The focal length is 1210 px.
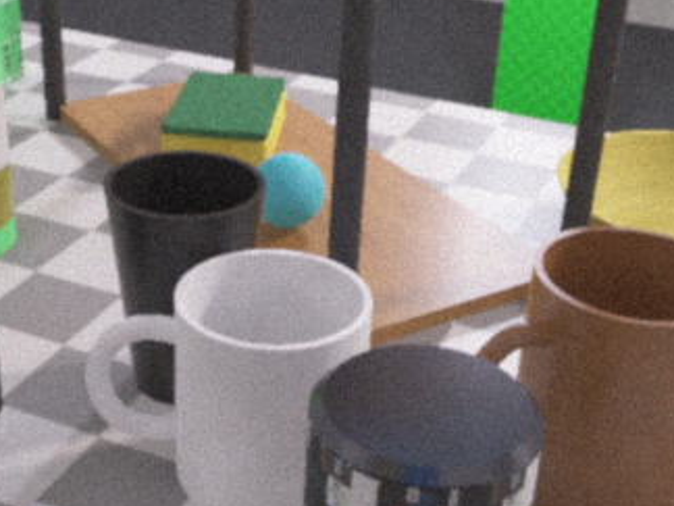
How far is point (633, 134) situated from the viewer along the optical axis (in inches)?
30.29

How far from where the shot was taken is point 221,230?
50.6 cm

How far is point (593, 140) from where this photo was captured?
0.627 m

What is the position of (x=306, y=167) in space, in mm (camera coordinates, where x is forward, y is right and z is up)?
(677, -17, 48)

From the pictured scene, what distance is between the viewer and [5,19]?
88.0 centimetres

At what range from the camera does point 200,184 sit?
0.562m

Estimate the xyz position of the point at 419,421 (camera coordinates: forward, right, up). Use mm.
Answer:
(368, 25, -51)

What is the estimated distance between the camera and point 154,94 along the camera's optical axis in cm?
87.2

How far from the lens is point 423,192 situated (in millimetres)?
749

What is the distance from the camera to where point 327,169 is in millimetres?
771

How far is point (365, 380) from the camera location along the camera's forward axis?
386 mm
